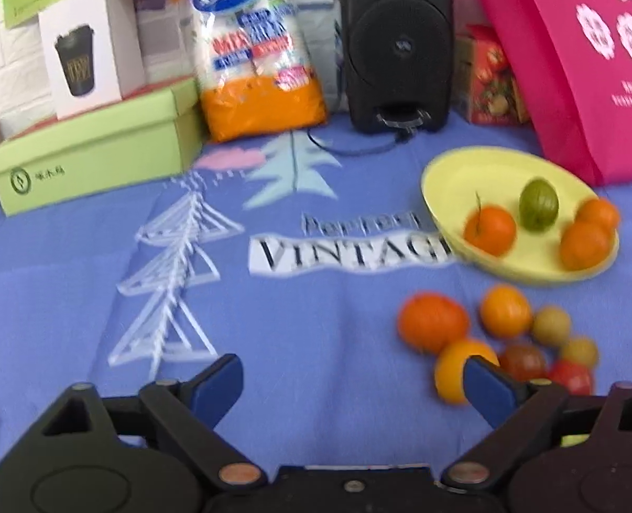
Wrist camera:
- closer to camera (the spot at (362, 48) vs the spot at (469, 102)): The spot at (362, 48)
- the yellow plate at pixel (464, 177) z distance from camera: 0.352 m
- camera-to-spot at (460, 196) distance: 0.331 m
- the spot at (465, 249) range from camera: 0.269 m
